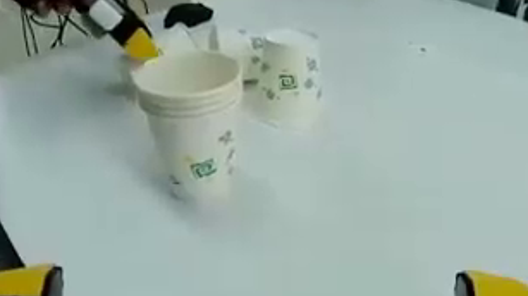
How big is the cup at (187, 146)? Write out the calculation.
Actual span: about 10.9 cm
Edge pixels: (187, 52), (187, 198)
Span in the image = 198 - 52 = 146 px
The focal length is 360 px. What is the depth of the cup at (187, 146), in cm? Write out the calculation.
Distance = focal length * actual span / span in the image = 360 * 10.9 / 146 = 26.9 cm
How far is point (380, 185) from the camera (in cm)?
28.5
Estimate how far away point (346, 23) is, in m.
0.683
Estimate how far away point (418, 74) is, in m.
0.481
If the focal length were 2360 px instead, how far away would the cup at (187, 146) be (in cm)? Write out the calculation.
Distance = focal length * actual span / span in the image = 2360 * 10.9 / 146 = 176.2 cm
